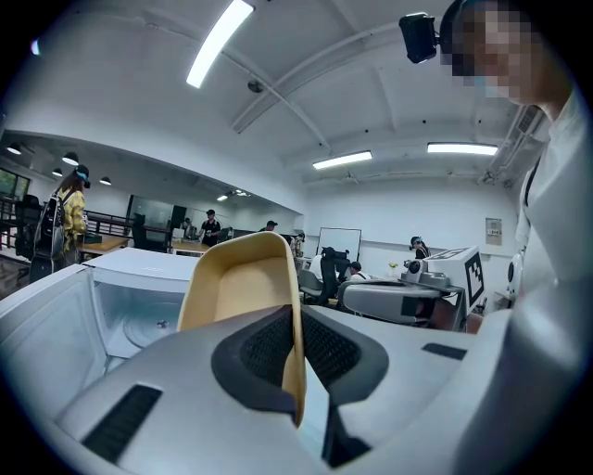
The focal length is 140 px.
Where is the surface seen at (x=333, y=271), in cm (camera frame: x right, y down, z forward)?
(48.8, 45.0, 175.8)

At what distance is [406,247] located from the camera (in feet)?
8.607

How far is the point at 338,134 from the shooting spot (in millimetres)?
2413

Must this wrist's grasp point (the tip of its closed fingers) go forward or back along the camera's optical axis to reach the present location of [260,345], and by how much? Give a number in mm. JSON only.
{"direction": "back", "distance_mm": 47}

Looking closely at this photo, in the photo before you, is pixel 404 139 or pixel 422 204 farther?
pixel 422 204

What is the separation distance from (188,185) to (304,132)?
15.675ft

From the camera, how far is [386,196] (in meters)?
2.976

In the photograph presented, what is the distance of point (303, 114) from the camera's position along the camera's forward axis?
6.506ft

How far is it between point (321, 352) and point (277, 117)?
3208mm

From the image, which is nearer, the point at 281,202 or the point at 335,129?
the point at 335,129

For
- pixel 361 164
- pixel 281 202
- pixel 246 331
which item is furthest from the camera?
pixel 281 202

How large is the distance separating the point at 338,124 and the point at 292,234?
3.322 meters

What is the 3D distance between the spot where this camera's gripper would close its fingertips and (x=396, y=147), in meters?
3.197

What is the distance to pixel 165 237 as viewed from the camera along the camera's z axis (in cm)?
197.5

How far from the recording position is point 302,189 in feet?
14.001

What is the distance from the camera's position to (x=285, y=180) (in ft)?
12.287

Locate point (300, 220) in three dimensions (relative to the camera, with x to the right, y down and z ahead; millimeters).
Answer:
(161, -527, 4418)

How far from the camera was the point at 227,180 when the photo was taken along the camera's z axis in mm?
2592

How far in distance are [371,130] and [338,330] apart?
319.6 cm

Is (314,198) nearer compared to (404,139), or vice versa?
(404,139)

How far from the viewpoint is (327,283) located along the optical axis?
5.561ft

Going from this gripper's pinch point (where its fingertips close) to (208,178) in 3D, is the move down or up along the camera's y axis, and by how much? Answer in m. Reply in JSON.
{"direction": "up", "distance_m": 1.208}

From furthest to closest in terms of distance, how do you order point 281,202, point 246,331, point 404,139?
point 281,202
point 404,139
point 246,331

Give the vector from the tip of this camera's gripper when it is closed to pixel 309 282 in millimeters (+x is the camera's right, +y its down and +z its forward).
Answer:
(208, 637, 1937)

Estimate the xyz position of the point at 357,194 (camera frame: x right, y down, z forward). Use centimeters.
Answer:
(163.7, -113.1, 345.9)

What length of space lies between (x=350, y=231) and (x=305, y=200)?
5.868 feet

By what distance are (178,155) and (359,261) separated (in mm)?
4411
